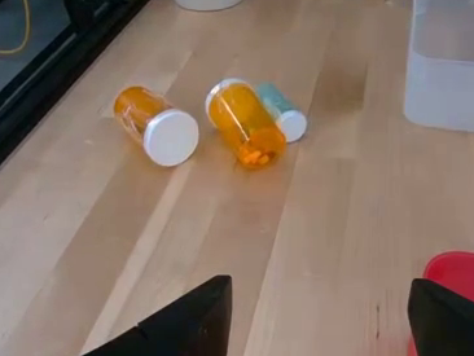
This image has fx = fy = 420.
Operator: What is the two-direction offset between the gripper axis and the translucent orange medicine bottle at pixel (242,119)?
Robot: To center the translucent orange medicine bottle at pixel (242,119) on the tool axis, the gripper moves 0.044 metres to the left and 0.021 metres up.
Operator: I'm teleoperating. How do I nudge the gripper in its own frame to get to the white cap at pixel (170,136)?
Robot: 0.100 metres to the left, 0.010 metres up and 0.232 metres forward, gripper frame.
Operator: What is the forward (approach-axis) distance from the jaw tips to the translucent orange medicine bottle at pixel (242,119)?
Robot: 0.242 metres or so.
